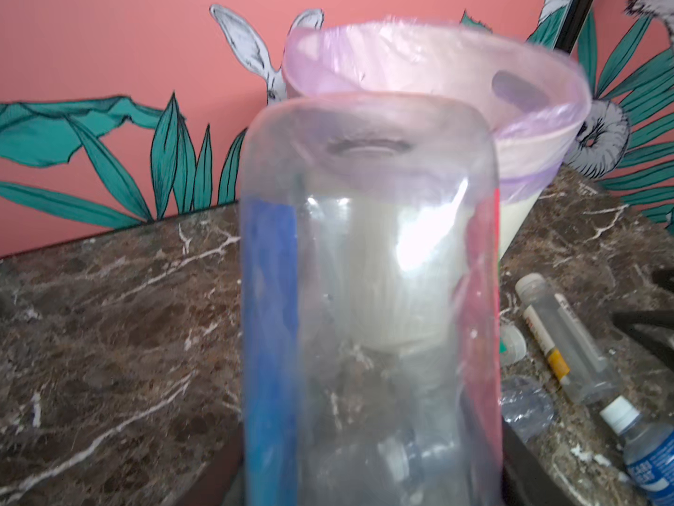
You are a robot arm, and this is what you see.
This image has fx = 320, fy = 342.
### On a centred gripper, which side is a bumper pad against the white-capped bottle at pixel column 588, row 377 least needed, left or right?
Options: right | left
left

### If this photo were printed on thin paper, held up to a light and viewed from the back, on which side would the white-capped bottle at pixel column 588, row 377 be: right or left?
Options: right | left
left

